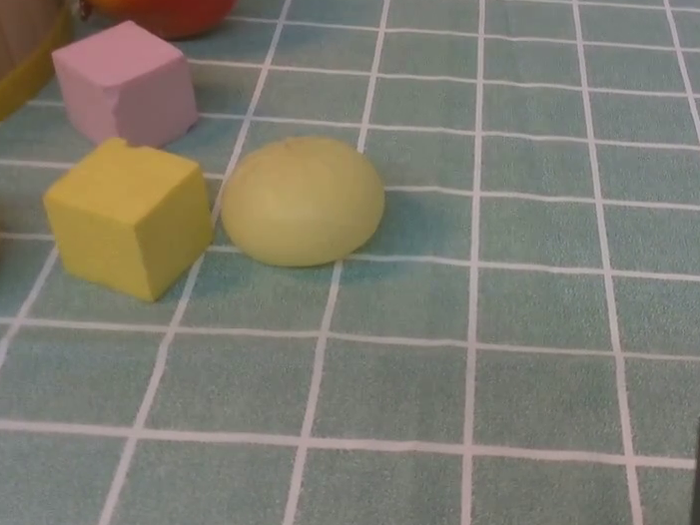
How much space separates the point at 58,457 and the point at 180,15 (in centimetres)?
21.9

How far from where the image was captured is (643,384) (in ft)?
0.923

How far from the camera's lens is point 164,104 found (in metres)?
0.368

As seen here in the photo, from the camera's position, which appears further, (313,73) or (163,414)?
(313,73)

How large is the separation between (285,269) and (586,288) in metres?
0.107

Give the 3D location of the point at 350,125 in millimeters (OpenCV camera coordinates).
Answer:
(0, -59, 392)

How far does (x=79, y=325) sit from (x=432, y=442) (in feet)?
0.403

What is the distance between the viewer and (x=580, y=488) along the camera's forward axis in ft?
0.836

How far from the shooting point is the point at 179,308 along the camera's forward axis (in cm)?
31.3

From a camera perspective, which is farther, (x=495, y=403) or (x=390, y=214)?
(x=390, y=214)

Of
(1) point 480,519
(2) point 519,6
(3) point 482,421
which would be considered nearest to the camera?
(1) point 480,519

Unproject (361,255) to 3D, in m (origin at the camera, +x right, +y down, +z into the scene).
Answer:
(0.004, -0.003, 0.330)

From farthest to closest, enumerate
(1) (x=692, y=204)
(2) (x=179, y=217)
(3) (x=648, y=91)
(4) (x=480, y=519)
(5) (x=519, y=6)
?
(5) (x=519, y=6) → (3) (x=648, y=91) → (1) (x=692, y=204) → (2) (x=179, y=217) → (4) (x=480, y=519)

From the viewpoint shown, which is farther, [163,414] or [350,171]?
[350,171]

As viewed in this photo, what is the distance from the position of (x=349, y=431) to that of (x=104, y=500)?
69mm

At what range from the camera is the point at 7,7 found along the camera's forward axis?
38.1 centimetres

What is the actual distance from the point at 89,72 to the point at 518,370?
0.196 metres

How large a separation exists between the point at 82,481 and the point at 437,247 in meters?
0.142

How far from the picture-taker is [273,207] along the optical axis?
0.306 meters

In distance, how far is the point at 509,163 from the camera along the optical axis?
37.0 centimetres

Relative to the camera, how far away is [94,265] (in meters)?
0.315

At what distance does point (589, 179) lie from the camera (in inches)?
14.19

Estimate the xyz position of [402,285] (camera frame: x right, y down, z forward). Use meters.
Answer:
(0.018, 0.008, 0.318)
